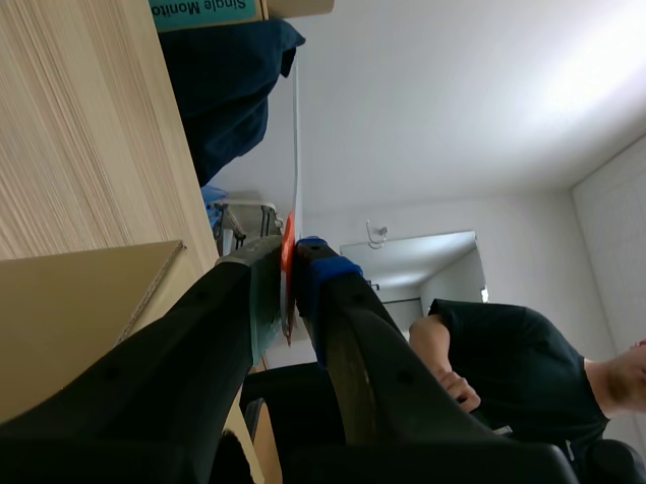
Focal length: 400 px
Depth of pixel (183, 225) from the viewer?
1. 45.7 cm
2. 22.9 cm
1. 45.7 cm
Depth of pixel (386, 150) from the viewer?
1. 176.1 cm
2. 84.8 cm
1. 176.1 cm
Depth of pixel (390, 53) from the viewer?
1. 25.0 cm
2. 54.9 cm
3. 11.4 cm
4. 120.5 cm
4. 120.5 cm
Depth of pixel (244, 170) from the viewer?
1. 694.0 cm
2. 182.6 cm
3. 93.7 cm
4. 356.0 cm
2. 182.6 cm
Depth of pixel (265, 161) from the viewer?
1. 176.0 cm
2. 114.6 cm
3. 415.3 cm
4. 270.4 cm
1. 176.0 cm
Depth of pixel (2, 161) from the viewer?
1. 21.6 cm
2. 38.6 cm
1. 21.6 cm
